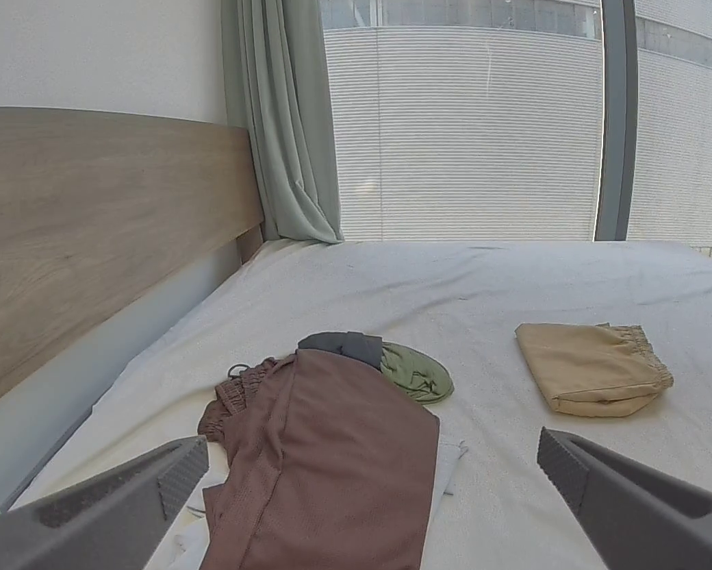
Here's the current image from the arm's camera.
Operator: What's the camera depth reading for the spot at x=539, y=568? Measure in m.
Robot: 0.274
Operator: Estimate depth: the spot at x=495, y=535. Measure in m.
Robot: 0.320
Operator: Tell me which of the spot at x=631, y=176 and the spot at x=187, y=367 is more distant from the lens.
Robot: spot at x=631, y=176
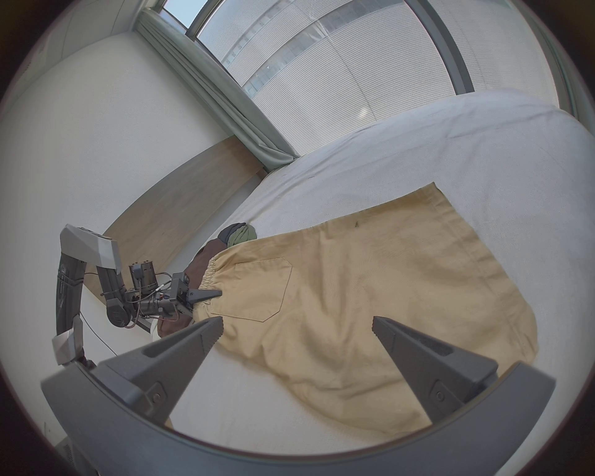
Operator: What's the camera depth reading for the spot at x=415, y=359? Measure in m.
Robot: 0.051
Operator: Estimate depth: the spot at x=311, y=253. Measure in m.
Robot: 0.268
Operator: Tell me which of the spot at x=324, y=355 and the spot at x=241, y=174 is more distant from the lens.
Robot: spot at x=241, y=174
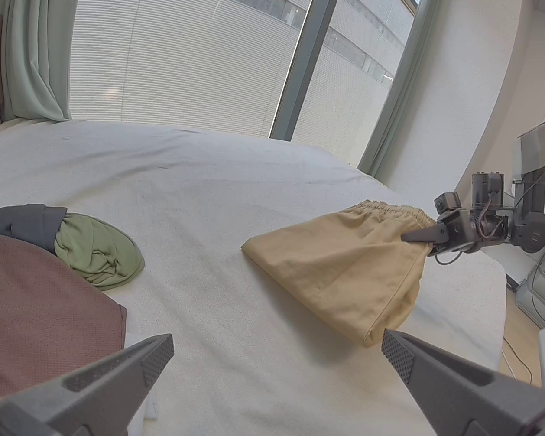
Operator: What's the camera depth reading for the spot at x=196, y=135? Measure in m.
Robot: 0.993
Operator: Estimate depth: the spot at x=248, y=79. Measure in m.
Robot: 1.242
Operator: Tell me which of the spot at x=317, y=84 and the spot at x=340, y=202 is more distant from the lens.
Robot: spot at x=317, y=84
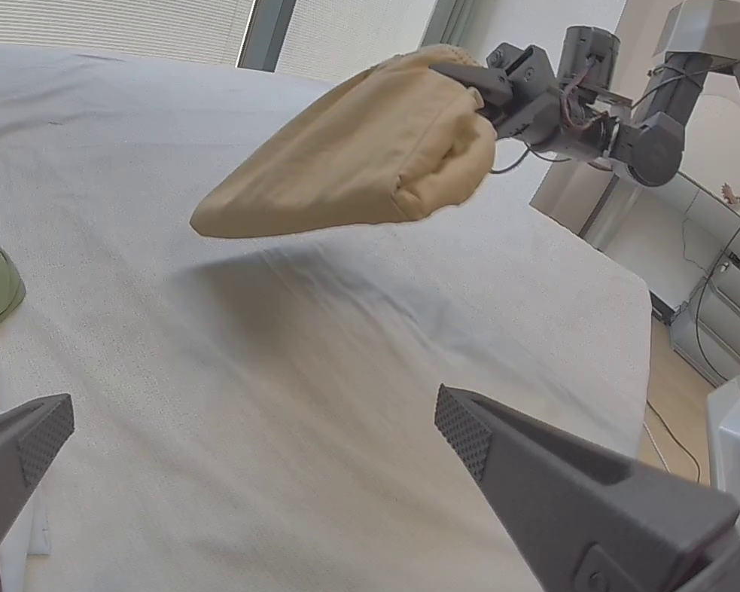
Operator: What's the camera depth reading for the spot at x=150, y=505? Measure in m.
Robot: 0.206
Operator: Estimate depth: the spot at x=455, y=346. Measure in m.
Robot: 0.474
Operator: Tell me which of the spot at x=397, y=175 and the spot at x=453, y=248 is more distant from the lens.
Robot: spot at x=453, y=248
